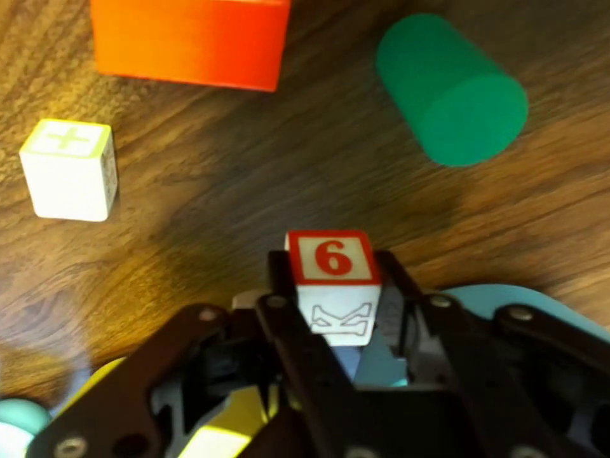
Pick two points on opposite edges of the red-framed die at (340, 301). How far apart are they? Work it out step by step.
Real span ≈ 4.3 cm
Opposite edges: (326, 230), (350, 346)
Span in the image = √((350 - 326)² + (346 - 230)²) = 118 px
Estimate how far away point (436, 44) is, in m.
0.15
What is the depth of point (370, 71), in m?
0.18
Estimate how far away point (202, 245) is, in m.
0.24
